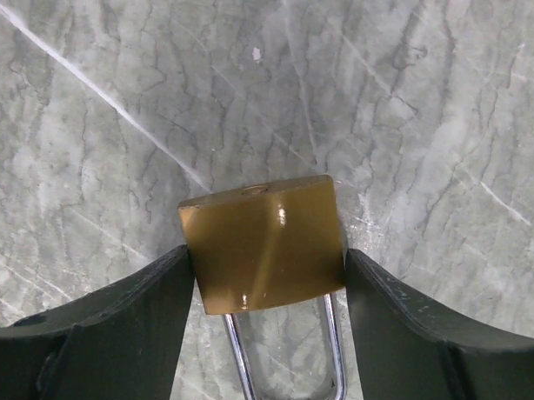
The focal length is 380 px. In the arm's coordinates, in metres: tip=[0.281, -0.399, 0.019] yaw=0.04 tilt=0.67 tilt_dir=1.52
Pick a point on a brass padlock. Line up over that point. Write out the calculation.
Brass padlock: at (263, 230)
Going straight down, the gripper lands at: (270, 255)
Gap right in the picture ≈ -0.003 m
Gap up in the picture ≈ 0.014 m
Picture right, in the arm's axes = (cos(yaw), sin(yaw)) = (cos(0.04), sin(0.04)) = (0.999, 0.040)
Picture up, in the arm's axes = (-sin(yaw), cos(yaw)) = (-0.040, 0.999)
Move = gap right · picture right + gap up · picture up = -0.003 · (0.999, 0.040) + 0.014 · (-0.040, 0.999) = (-0.004, 0.014) m
Goal = tip + move = (0.281, -0.399) + (-0.004, 0.014) = (0.277, -0.385) m
Length of the move = √((-0.004)² + 0.014²) = 0.015 m
Lined up to begin with (within 0.02 m)? 0.015 < 0.02, so yes
